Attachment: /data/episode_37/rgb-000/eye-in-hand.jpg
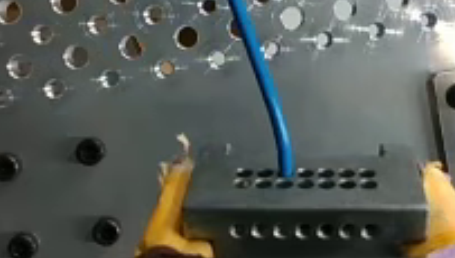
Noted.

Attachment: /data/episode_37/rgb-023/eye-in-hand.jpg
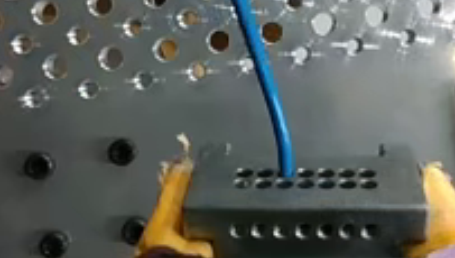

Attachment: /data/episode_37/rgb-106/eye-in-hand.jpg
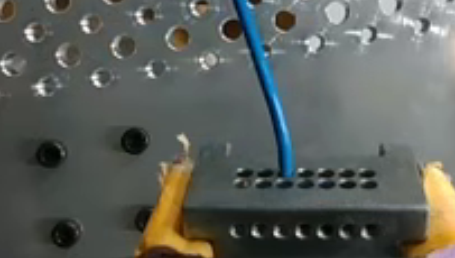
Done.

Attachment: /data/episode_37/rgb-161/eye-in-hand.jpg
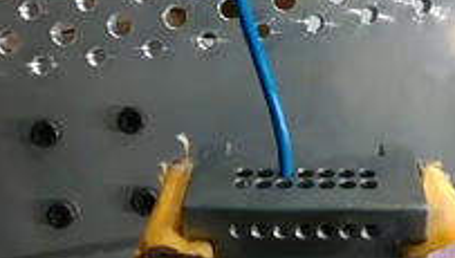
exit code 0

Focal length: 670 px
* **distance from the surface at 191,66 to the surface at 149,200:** 5 centimeters
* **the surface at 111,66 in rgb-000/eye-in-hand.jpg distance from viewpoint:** 25 centimeters
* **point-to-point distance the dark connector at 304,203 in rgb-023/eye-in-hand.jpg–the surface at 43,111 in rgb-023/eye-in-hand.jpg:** 17 centimeters
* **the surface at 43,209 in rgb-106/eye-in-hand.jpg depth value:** 26 centimeters
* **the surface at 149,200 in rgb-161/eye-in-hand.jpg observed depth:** 26 centimeters
